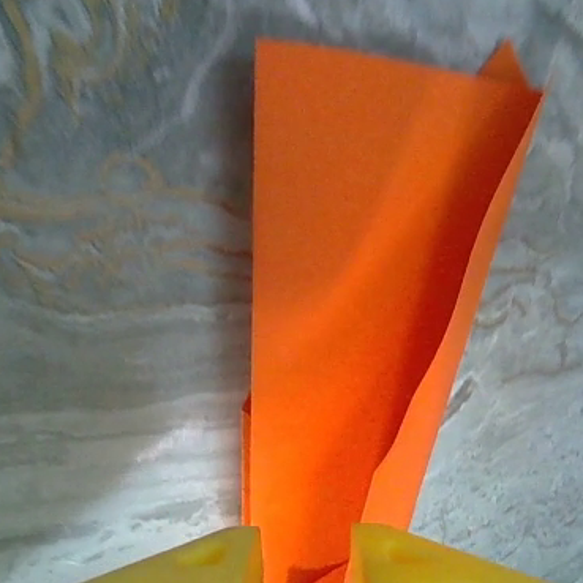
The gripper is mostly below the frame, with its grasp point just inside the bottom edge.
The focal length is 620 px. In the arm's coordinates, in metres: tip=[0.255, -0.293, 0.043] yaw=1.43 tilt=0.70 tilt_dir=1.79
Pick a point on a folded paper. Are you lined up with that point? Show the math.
Folded paper: pixel (365, 342)
Spot straight below the gripper: (207, 487)
Error right in the picture ≈ 0.037 m
Error up in the picture ≈ 0.022 m
Picture right, in the arm's axes = (cos(yaw), sin(yaw)) = (cos(1.43), sin(1.43)) = (0.140, 0.990)
Picture up, in the arm's axes = (-sin(yaw), cos(yaw)) = (-0.990, 0.140)
Move = error right × picture right + error up × picture up = 0.037 × (0.140, 0.990) + 0.022 × (-0.990, 0.140) = (-0.017, 0.040) m
Target = tip + move = (0.255, -0.293) + (-0.017, 0.040) = (0.238, -0.253) m
Length of the move = √((-0.017)² + 0.040²) = 0.043 m
Lined up (within 0.02 m)? 0.043 ≥ 0.02, so no
